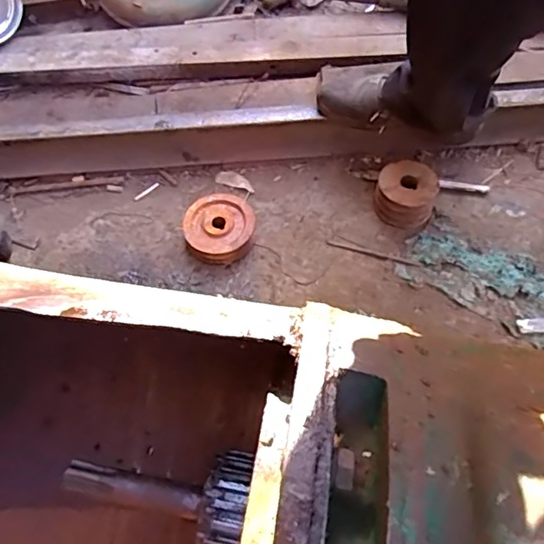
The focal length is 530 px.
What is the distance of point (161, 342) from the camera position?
675mm

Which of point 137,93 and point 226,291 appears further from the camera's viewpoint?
point 137,93

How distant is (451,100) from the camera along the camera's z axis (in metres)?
0.699

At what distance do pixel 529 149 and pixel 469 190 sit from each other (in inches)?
5.96

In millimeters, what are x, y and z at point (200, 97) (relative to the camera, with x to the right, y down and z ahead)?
(-137, -337, 981)

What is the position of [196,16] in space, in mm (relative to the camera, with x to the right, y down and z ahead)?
(-165, -560, 1095)

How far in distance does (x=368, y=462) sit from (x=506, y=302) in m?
0.511

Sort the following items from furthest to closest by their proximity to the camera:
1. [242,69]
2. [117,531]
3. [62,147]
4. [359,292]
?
[242,69] → [62,147] → [359,292] → [117,531]

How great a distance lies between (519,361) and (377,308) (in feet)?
1.238

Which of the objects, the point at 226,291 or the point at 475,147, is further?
the point at 475,147

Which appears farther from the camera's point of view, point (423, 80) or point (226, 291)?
point (226, 291)

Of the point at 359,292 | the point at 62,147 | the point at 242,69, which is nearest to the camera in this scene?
the point at 359,292

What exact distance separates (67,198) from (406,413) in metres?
0.749

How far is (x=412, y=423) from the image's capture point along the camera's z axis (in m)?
0.369

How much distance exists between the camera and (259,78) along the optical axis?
1017mm

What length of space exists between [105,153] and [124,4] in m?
0.368

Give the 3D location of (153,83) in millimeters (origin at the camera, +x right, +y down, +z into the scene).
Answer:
(-241, -383, 1026)

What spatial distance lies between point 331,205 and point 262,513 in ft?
1.974

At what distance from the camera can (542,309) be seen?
2.640 ft

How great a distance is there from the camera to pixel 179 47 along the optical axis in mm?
1024

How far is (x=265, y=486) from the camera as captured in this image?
38.4 centimetres

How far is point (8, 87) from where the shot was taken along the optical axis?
1036 millimetres

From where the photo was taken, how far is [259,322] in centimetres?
44.5
